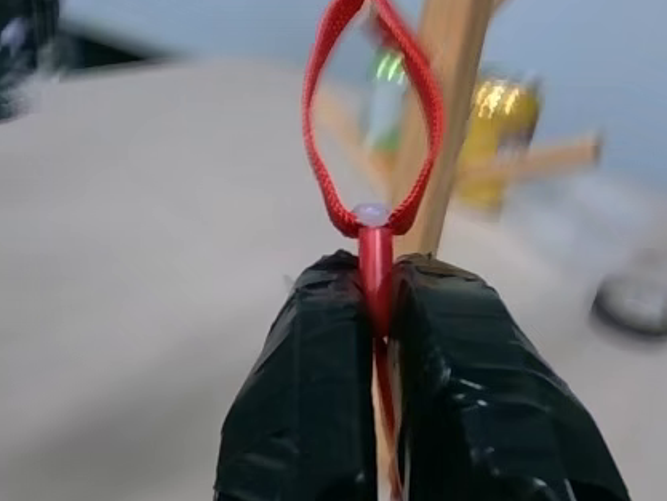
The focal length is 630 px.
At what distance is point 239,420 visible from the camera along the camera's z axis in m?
0.064

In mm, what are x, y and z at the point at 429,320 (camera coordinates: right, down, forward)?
(11, 8, 72)

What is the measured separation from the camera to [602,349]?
376 mm

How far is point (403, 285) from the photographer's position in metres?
0.083

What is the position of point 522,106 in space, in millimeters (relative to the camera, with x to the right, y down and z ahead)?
(138, -106, 463)

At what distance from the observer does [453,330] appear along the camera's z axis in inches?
2.78

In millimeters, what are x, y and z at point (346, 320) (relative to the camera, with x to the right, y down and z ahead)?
(1, 8, 73)

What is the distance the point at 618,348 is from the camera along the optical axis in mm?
379

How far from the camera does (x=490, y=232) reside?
48.2 centimetres

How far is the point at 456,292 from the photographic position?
7.9 centimetres

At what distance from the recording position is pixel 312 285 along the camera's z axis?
0.276 ft

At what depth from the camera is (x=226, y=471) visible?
2.37 inches
